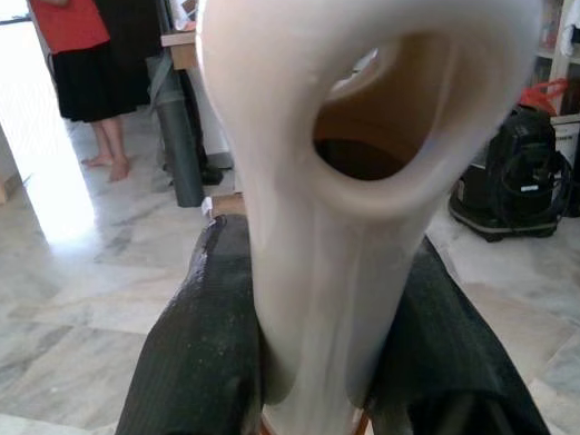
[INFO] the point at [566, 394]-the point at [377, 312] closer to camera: the point at [377, 312]
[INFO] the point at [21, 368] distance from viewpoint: 1140 mm
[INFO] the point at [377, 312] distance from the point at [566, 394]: 1110 mm
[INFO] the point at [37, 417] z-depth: 1012 mm
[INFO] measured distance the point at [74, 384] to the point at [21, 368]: 172 mm
